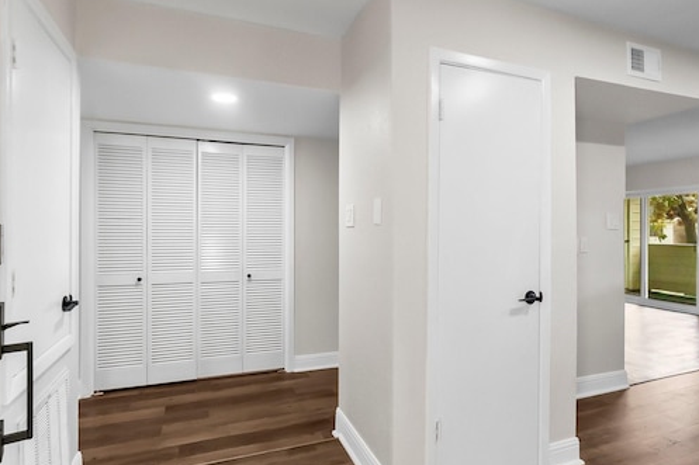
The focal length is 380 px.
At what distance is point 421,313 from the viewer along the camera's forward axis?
1565 mm

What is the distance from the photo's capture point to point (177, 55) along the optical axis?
185 centimetres

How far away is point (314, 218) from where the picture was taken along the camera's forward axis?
10.5ft

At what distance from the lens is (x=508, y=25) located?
5.52 feet

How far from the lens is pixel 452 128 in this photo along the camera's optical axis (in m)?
1.60

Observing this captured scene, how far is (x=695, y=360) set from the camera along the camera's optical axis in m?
2.61

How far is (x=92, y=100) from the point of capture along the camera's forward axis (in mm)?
2285

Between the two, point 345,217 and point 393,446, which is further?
point 345,217

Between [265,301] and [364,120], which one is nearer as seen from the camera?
[364,120]

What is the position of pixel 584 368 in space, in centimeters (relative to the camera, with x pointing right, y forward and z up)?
(162, 258, -94)

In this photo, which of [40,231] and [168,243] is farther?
[168,243]

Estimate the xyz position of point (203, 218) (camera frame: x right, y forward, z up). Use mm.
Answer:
(-1142, 2956, 111)

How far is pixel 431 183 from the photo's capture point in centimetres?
156

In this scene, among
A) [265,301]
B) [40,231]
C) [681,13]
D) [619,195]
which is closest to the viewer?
[40,231]

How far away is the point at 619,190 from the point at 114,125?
11.8ft

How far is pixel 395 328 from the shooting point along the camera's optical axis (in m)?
1.54

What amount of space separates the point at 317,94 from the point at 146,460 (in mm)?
2104

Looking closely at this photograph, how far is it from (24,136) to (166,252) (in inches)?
68.8

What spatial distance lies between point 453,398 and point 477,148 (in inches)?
42.8

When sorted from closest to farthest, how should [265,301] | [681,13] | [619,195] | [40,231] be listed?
1. [40,231]
2. [681,13]
3. [619,195]
4. [265,301]

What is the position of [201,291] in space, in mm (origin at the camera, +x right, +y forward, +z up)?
(-1150, 2951, -459)

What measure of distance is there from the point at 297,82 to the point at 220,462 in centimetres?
199

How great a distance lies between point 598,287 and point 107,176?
3.55 m
